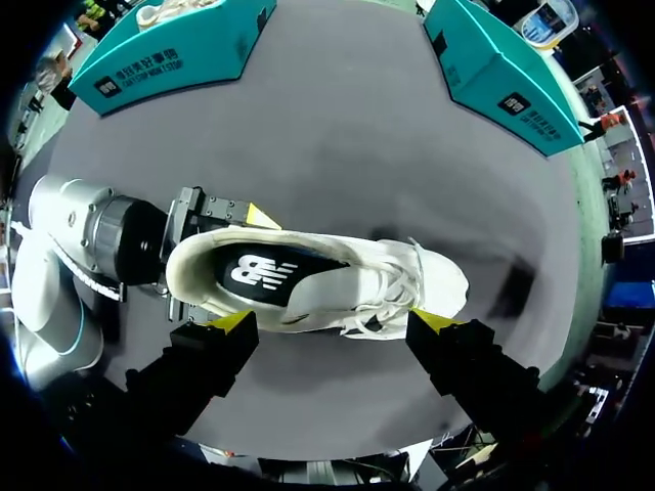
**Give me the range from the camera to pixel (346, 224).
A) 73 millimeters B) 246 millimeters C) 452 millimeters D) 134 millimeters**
B

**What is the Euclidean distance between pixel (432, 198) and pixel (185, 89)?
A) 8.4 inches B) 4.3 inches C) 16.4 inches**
C

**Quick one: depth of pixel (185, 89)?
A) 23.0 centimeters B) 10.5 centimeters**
A

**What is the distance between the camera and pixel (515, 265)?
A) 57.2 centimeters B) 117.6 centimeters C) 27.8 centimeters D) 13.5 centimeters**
C

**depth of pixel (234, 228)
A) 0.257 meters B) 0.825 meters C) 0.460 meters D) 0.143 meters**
D

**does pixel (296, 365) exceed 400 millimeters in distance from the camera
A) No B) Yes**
A

